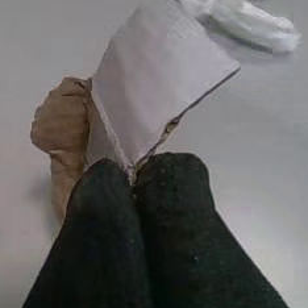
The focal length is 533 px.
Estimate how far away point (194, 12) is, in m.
0.329
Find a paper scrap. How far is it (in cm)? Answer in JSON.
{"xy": [157, 78], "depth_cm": 10.6}
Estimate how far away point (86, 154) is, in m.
0.131
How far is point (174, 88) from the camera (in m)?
0.103
